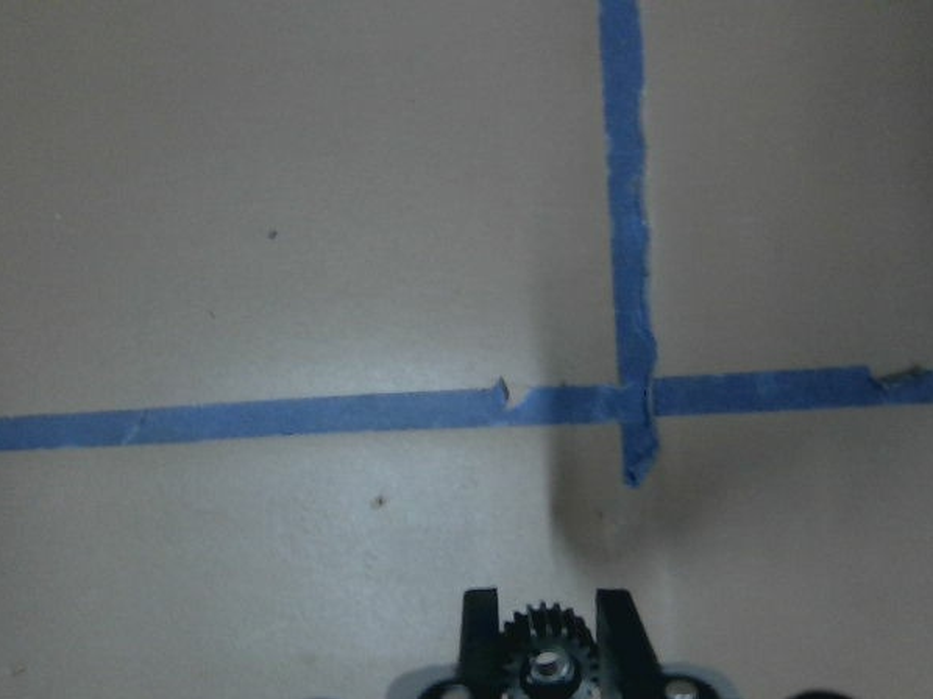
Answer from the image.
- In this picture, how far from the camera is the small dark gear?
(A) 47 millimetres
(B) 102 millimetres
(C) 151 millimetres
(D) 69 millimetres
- (C)
